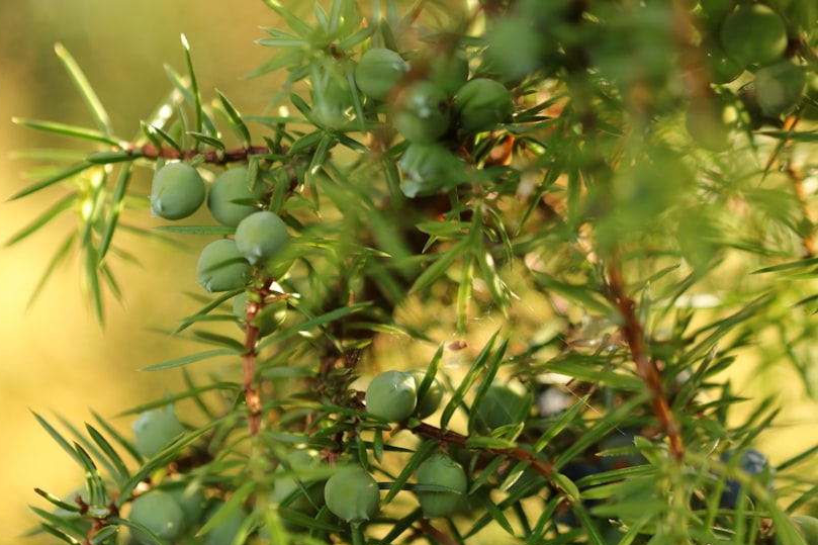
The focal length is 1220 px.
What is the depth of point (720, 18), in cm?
12.6
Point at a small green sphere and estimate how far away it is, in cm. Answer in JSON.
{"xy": [443, 480], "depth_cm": 13.9}
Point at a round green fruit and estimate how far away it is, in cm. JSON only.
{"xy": [429, 169], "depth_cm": 13.0}
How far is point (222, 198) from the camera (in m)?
0.144
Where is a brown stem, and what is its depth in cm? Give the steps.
Location: (643, 357)
Edge pixels: (609, 264), (679, 460)
Span in pixels = √((679 - 609)² + (460 - 264)²) = 208 px
Actual span ≈ 2.1 cm
Depth = focal length × actual span / span in pixels = 1220 × 2.1 / 208 = 12.3 cm
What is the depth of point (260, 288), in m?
0.137
